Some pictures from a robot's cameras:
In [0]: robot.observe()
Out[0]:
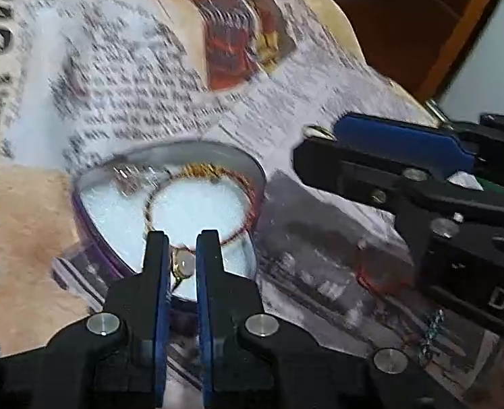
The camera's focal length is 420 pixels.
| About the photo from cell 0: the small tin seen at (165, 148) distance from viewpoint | 22 centimeters. |
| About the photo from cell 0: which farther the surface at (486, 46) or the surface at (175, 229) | The surface at (486, 46). |
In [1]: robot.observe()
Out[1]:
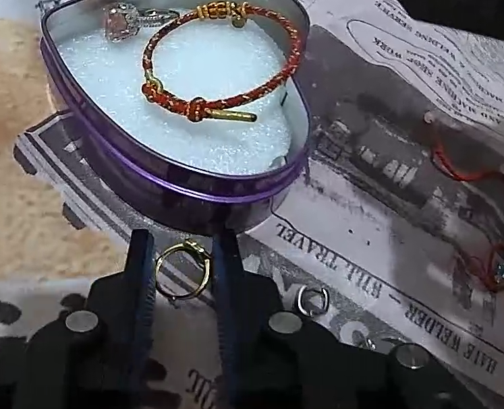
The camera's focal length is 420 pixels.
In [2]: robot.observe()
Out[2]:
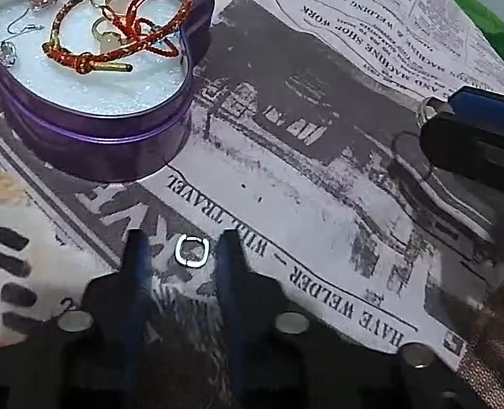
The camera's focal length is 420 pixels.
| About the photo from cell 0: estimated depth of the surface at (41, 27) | 24 centimeters. |
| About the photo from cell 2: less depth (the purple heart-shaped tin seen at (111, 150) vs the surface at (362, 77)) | The purple heart-shaped tin seen at (111, 150). |
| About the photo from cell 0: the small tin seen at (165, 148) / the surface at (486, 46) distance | 120 centimeters. |
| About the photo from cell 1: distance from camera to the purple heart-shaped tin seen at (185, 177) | 11 centimeters. |
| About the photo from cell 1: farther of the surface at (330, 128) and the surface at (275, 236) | The surface at (330, 128). |
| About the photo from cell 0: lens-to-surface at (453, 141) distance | 14 centimeters. |
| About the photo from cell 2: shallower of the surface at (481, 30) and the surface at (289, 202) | The surface at (289, 202). |
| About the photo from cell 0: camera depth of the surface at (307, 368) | 7 centimeters. |
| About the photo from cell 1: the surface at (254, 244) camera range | 14 centimeters. |
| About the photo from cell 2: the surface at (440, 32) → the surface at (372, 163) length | 14 centimeters. |
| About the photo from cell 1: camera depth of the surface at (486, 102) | 20 centimeters. |
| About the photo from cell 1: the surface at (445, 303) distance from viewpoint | 13 centimeters. |
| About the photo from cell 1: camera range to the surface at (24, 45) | 14 centimeters. |
